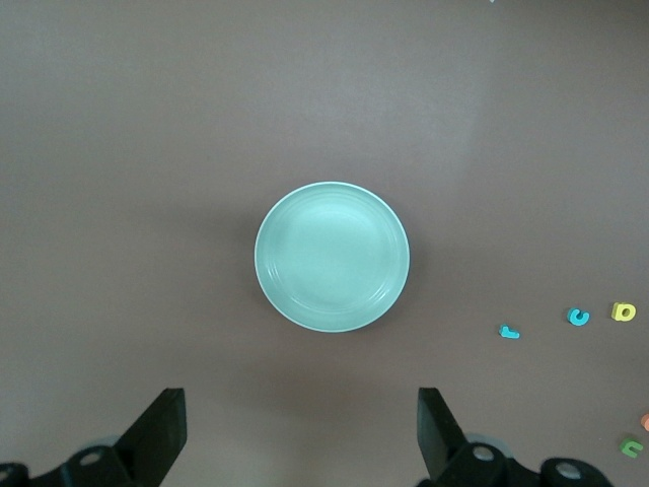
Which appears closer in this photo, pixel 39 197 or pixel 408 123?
pixel 408 123

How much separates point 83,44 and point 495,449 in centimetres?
59.6

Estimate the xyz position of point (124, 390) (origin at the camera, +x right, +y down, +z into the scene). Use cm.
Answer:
(-30.5, 21.3, 58.5)

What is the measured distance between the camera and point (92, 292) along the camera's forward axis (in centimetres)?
55.3

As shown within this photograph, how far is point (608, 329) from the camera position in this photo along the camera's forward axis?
20.92 inches

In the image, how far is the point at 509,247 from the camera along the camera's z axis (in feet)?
1.684

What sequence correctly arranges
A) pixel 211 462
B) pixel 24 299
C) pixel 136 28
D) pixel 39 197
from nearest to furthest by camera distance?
1. pixel 136 28
2. pixel 39 197
3. pixel 24 299
4. pixel 211 462

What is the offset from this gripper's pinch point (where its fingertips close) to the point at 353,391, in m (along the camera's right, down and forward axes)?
(0.048, 0.145, 0.404)

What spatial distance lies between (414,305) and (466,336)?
8.7cm

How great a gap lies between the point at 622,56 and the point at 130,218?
0.643m

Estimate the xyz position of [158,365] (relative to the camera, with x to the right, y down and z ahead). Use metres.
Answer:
(-0.248, 0.173, 0.573)

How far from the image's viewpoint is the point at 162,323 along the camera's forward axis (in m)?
0.558

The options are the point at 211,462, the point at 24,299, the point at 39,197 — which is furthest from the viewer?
the point at 211,462

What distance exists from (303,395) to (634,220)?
501 mm

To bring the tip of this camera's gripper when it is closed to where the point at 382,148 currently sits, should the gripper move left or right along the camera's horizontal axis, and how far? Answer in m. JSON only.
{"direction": "right", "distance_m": 0.080}

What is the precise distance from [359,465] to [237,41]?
61.5 centimetres

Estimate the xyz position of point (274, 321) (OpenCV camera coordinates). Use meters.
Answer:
(-0.075, 0.102, 0.550)

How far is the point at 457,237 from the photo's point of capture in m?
0.514

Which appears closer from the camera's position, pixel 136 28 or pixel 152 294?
pixel 136 28

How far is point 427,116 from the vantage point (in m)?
0.482

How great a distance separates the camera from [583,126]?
0.476 meters

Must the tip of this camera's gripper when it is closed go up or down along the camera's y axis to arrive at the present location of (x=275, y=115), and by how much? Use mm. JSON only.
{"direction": "up", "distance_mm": 228}

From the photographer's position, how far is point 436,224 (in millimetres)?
511

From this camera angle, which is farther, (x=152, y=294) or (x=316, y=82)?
(x=152, y=294)

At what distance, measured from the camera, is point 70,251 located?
1.773ft

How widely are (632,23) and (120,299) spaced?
73.1 cm

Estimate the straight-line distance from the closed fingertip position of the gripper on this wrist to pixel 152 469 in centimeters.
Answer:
6.2
